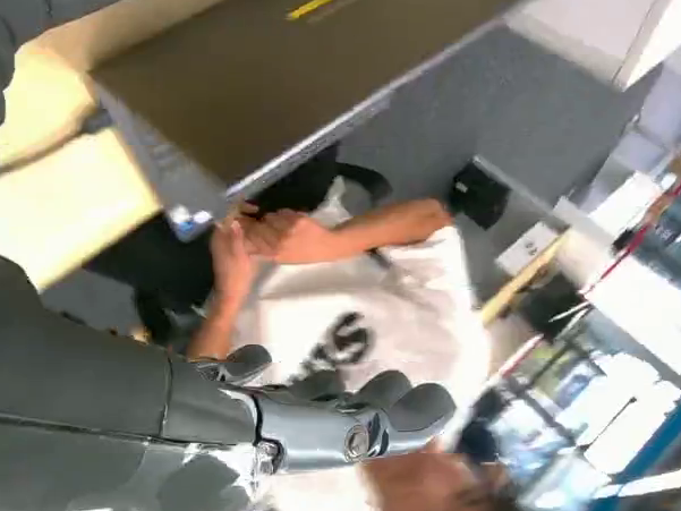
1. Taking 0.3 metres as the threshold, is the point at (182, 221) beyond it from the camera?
Yes
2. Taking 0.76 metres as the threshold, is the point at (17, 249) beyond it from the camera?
No
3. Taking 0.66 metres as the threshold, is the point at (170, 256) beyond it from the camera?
Yes
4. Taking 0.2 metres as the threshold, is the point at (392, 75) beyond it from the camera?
Yes
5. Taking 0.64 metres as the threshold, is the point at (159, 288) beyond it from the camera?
Yes
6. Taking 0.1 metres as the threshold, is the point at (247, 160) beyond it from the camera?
Yes
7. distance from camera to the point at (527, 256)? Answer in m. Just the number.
2.87
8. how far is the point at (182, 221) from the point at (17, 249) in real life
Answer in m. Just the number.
0.17
